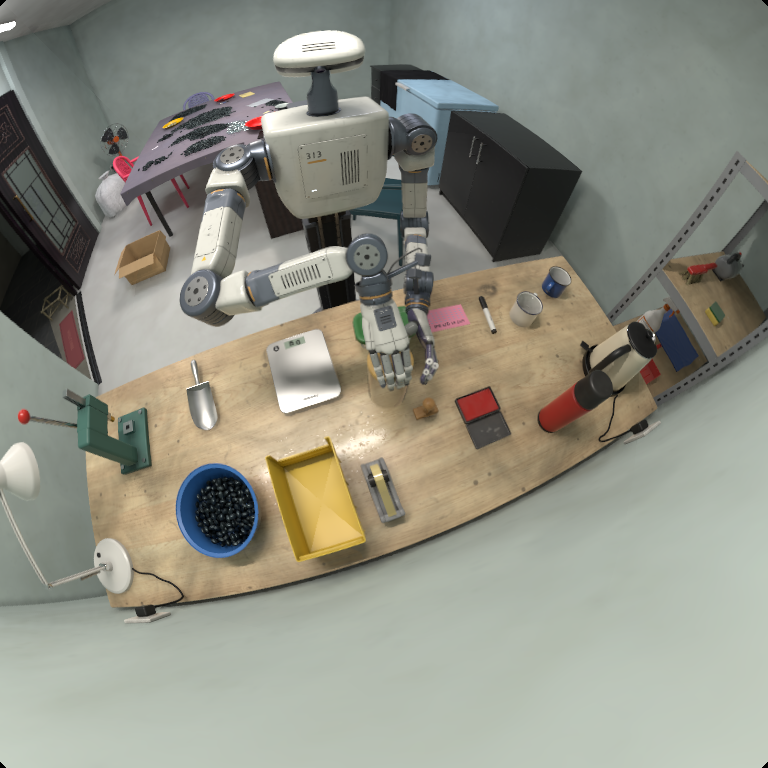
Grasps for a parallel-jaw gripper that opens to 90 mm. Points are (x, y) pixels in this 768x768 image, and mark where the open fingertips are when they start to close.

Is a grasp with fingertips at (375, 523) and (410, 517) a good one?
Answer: No

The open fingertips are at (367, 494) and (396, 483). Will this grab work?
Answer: Yes

